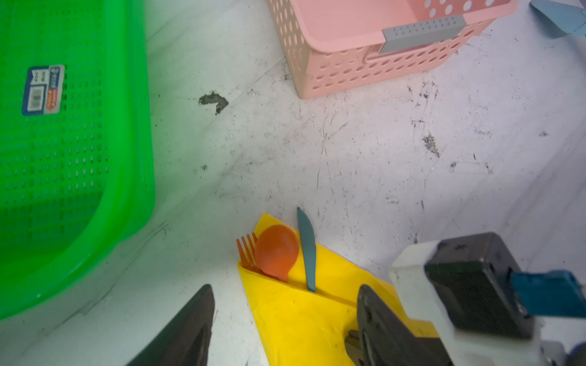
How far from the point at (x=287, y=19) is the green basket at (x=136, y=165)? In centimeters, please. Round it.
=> 18 cm
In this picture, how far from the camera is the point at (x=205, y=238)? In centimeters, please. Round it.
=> 20 cm
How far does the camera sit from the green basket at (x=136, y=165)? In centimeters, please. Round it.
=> 12 cm
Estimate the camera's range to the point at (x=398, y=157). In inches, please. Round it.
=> 9 in
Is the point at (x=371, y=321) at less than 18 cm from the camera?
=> yes
